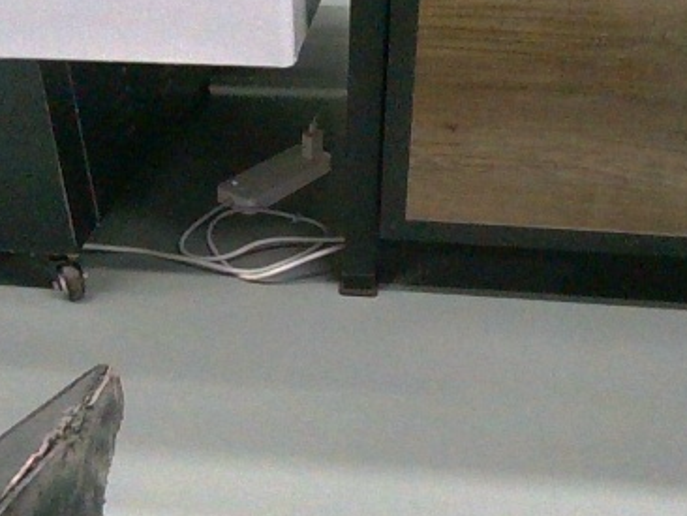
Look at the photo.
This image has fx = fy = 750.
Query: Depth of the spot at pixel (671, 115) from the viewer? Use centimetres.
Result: 84.5 centimetres
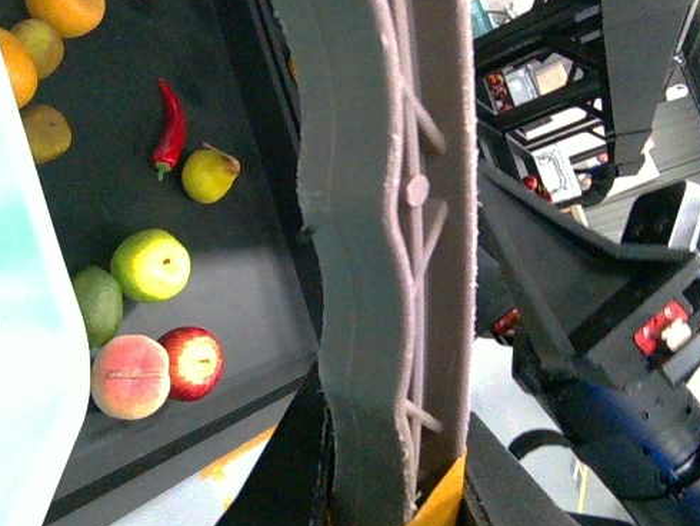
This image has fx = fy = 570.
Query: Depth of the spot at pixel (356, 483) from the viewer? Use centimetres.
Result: 6.3 centimetres
